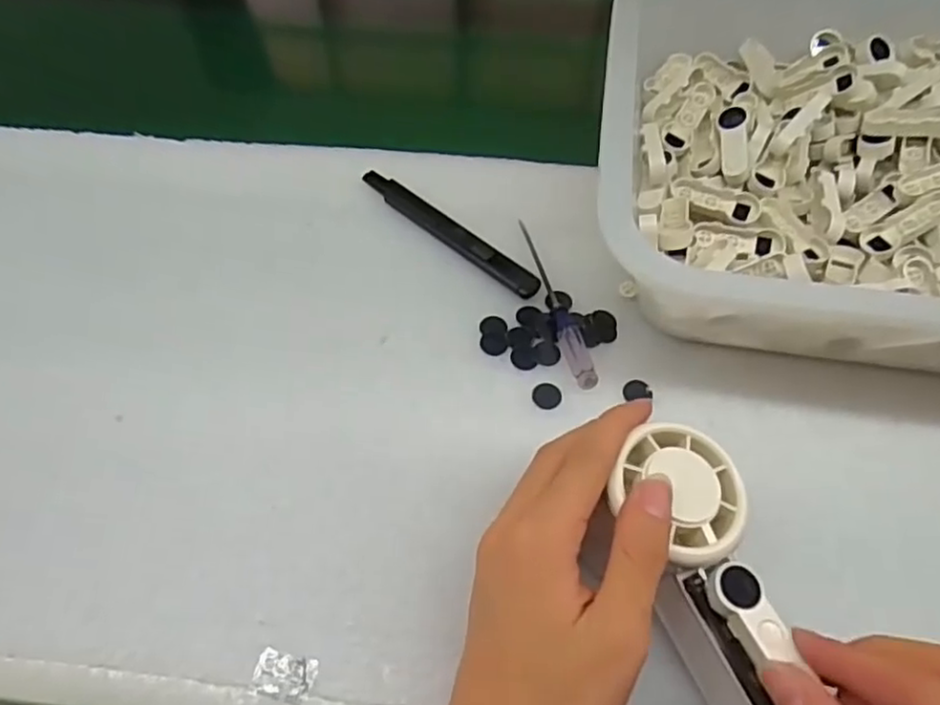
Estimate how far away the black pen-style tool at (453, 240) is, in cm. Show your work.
Edges: (364, 176), (537, 292)
Physical size across the view ≈ 12.5 cm
Size in pixels = √((537 − 364)² + (292 − 176)²) = 208 px
Focal length ≈ 660 px
Depth = focal length × physical size ÷ size in pixels = 660 × 12.5 ÷ 208 = 39.7 cm
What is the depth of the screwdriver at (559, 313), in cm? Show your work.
Edges: (520, 220), (589, 389)
Physical size across the view ≈ 10.3 cm
Size in pixels = √((589 − 520)² + (389 − 220)²) = 183 px
Depth = focal length × physical size ÷ size in pixels = 660 × 10.3 ÷ 183 = 37.1 cm
